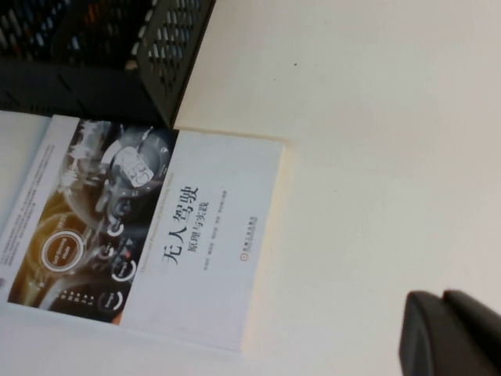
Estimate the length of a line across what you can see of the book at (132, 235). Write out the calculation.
Real size ≈ 19.3 cm
Endpoints: (115, 324), (154, 128)
Size in pixels = √((154 - 115)² + (324 - 128)²) = 200 px
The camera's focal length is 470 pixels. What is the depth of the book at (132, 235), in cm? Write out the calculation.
Distance = focal length × real size / size in pixels = 470 × 19.3 / 200 = 45.4 cm
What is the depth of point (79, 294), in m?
0.421
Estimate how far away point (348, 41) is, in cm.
49.5
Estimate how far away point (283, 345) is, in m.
0.382
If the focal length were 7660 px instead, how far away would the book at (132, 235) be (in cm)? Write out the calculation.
Distance = focal length × real size / size in pixels = 7660 × 19.3 / 200 = 739.2 cm
